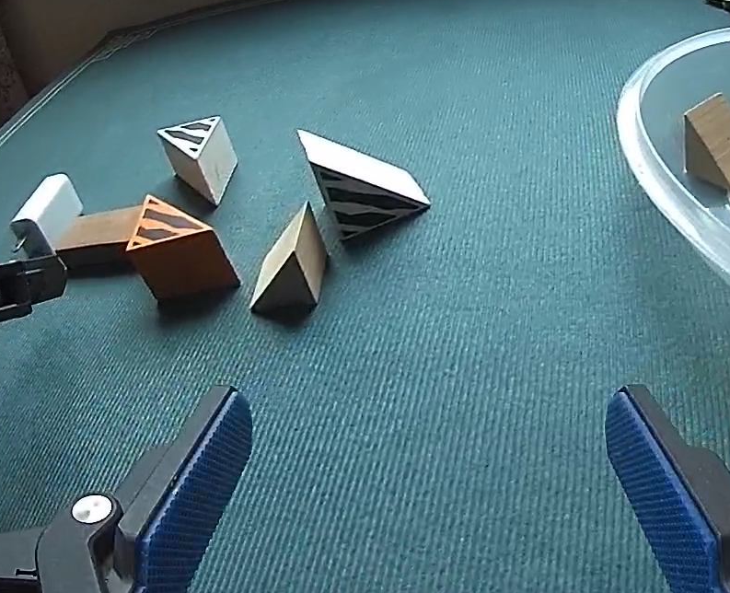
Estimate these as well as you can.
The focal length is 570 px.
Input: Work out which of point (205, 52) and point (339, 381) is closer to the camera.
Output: point (339, 381)
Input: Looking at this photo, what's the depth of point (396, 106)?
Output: about 31.3 cm
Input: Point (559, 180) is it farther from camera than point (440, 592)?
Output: yep
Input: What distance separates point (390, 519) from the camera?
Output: about 15.1 cm
